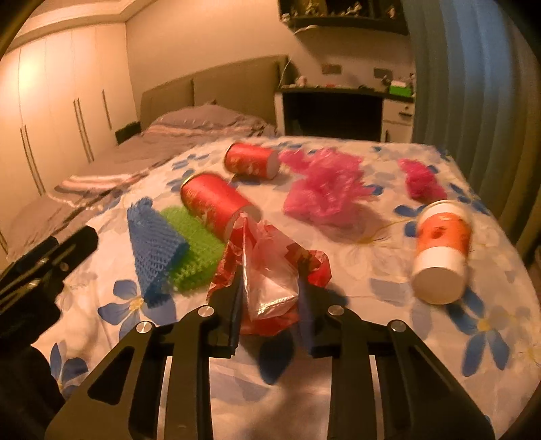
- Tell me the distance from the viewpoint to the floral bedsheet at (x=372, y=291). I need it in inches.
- 6.6 in
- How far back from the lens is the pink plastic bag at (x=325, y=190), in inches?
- 8.9 in
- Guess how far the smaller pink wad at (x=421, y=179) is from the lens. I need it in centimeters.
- 25.7 cm
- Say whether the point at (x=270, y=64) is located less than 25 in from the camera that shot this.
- no
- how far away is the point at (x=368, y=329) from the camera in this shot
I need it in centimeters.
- 7.1 cm
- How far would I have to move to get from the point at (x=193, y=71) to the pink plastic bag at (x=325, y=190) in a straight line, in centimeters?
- 235.1 cm
